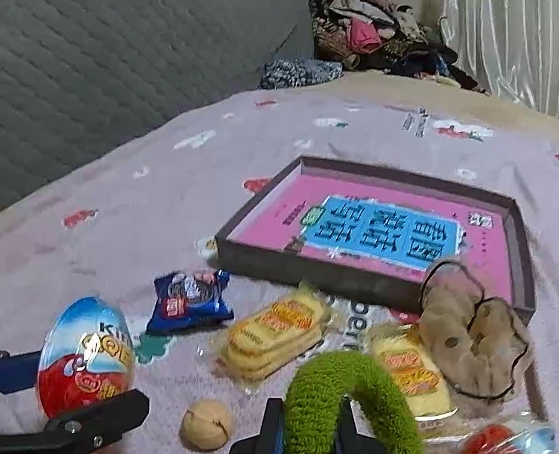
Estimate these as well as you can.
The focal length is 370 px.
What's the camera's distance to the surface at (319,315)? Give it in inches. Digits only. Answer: 10.6
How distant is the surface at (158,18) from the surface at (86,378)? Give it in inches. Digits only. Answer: 39.7
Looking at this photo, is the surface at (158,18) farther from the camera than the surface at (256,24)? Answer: No
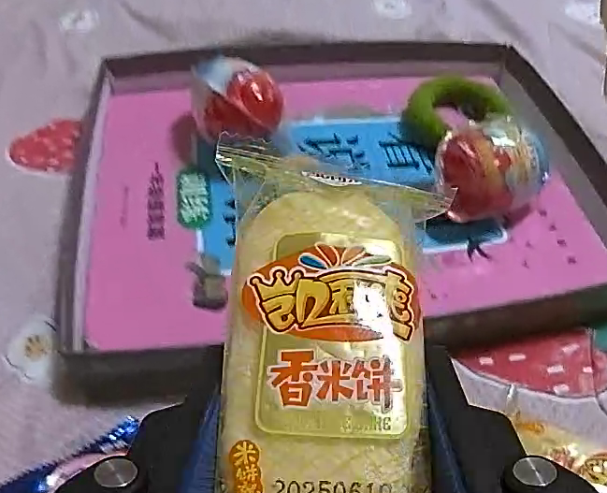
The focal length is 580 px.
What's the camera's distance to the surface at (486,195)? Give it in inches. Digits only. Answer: 11.7
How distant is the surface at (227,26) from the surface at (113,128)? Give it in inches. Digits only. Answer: 5.5
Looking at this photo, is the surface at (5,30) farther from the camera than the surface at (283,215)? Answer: Yes
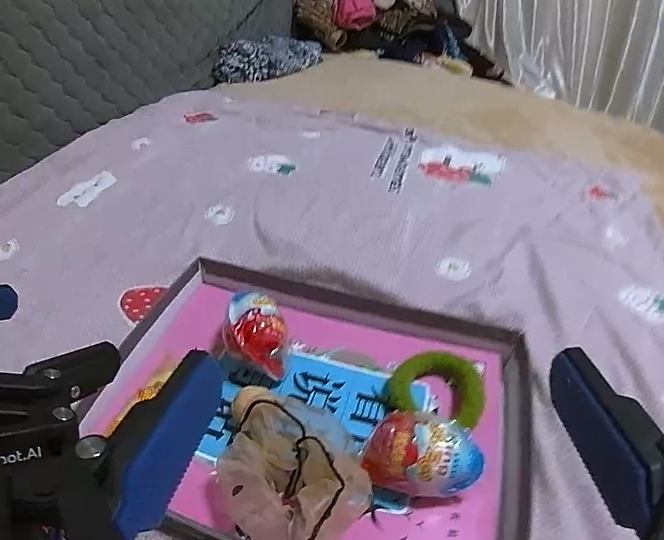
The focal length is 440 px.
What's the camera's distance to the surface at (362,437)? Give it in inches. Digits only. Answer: 11.7
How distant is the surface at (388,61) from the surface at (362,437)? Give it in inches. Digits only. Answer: 57.1
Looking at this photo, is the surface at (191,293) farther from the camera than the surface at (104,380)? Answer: Yes
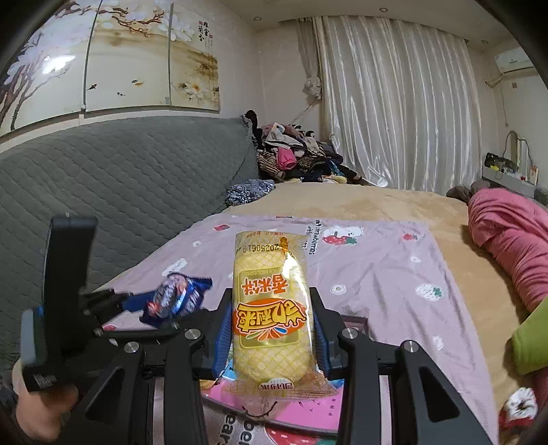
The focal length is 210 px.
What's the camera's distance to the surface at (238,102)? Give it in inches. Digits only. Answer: 69.9
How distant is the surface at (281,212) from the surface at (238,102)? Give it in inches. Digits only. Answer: 59.3
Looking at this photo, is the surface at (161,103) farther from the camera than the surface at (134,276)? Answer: Yes
